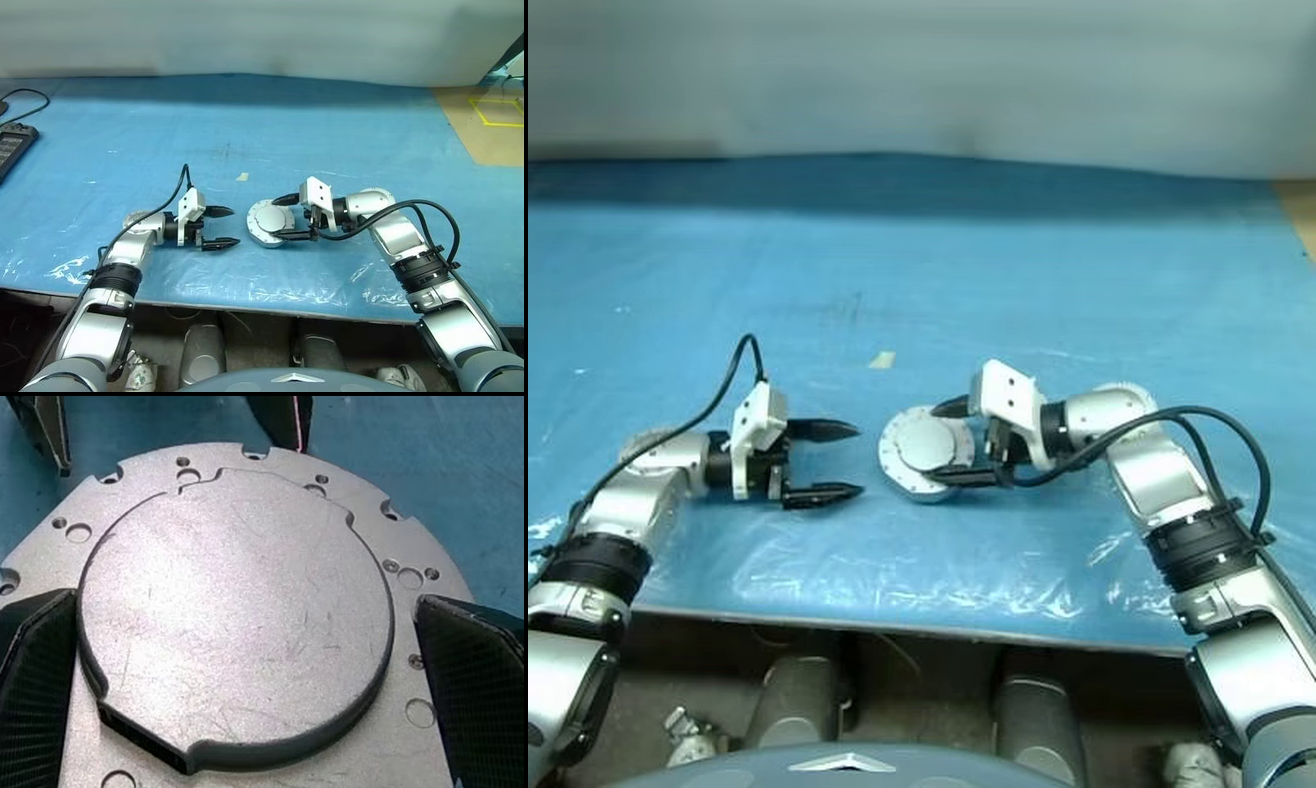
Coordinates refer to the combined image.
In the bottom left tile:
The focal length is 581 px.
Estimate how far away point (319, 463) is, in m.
0.13
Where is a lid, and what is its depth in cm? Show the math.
Pixel: (238, 620)
Edge pixels: (92, 674), (381, 571)
Apparent size = √((381 − 92)² + (674 − 571)²) = 307 px
True size ≈ 5.3 cm
Depth = focal length × true size ÷ apparent size = 581 × 5.3 ÷ 307 = 10.0 cm
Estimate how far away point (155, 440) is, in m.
0.20
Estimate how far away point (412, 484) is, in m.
0.19
